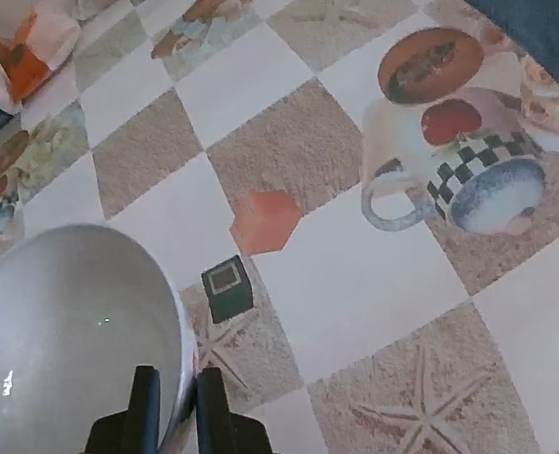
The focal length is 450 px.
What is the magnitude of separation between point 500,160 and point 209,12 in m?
0.203

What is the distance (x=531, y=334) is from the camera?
131 mm

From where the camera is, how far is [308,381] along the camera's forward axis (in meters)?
0.154

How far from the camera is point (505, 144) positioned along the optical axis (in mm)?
160

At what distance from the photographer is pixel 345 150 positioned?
7.37 inches

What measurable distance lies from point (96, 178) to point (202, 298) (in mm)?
113

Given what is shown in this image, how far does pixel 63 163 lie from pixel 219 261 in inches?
5.93

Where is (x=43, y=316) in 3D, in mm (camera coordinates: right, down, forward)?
(-95, 36, 159)

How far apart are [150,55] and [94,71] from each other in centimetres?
5.7

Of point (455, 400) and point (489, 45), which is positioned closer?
point (455, 400)

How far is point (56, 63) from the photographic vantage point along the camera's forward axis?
0.315 metres

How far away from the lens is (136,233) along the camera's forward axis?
0.705 feet

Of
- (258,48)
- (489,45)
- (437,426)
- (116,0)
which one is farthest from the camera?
(116,0)

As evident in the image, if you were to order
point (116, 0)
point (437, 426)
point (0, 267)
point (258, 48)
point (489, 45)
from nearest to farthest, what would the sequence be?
point (437, 426)
point (0, 267)
point (489, 45)
point (258, 48)
point (116, 0)

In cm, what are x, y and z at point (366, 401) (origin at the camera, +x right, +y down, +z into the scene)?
(3.2, 5.8, 14.4)

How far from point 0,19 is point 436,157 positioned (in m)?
0.429

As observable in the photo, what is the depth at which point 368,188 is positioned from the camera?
17.6 cm

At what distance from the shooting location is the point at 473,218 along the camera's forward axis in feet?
0.508

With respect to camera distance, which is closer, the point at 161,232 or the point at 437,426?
the point at 437,426

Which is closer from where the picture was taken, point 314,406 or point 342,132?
point 314,406

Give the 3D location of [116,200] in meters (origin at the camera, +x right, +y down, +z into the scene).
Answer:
(-0.088, -0.015, 0.231)

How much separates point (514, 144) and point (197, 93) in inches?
6.51

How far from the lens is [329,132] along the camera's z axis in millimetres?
194
